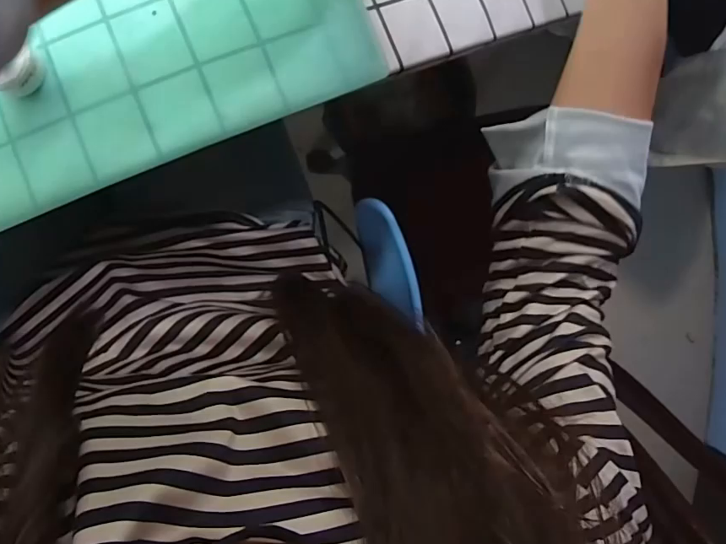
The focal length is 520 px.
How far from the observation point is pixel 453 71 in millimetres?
851

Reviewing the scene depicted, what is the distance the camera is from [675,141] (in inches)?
29.89

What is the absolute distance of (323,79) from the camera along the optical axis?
292mm

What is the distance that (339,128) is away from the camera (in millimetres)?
874

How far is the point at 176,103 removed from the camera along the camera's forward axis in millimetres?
267

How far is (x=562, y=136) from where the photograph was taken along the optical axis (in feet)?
1.05

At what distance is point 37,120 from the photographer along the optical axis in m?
0.24

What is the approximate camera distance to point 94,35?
0.794 feet
